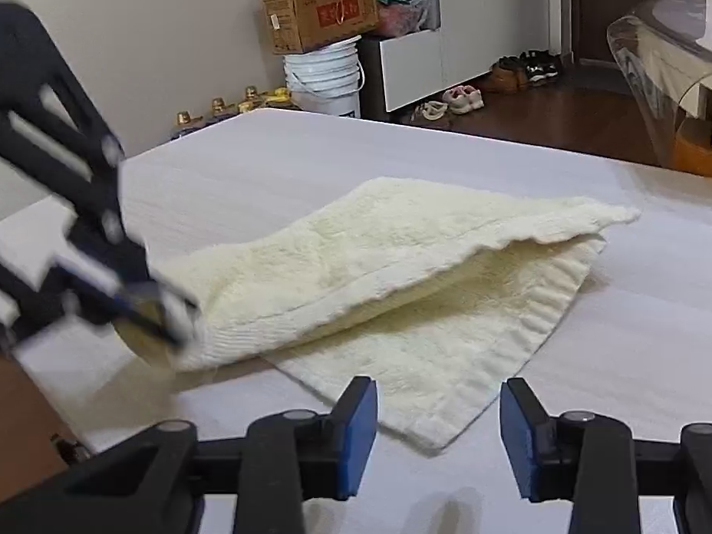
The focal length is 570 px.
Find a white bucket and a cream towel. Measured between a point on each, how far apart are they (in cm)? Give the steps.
White bucket: at (324, 80), depth ≈ 203.0 cm
Cream towel: at (423, 288), depth ≈ 25.6 cm
Gap across the image ≈ 79.8 cm
Depth gap = 203.0 − 25.6 = 177.4 cm
Total distance = √(gap across the image² + depth gap²) = √(79.8² + 177.4²) = 194.5 cm
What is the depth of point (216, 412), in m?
0.223
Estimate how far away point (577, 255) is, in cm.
26.9
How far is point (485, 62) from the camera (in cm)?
279.5
